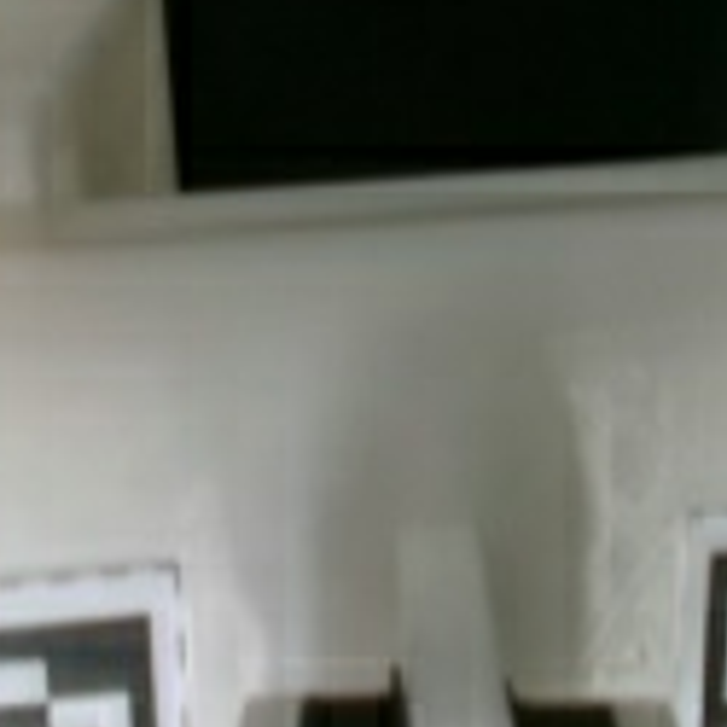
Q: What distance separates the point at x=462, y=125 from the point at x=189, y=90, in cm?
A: The distance is about 4.1 centimetres.
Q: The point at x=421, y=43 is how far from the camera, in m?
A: 0.134 metres or so.
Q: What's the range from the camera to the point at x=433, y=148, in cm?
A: 13.7 centimetres.
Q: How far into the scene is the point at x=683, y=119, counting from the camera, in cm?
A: That's 13.7 centimetres.
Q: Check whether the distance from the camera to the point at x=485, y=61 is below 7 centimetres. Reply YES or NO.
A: NO
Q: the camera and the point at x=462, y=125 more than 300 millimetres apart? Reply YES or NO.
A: NO
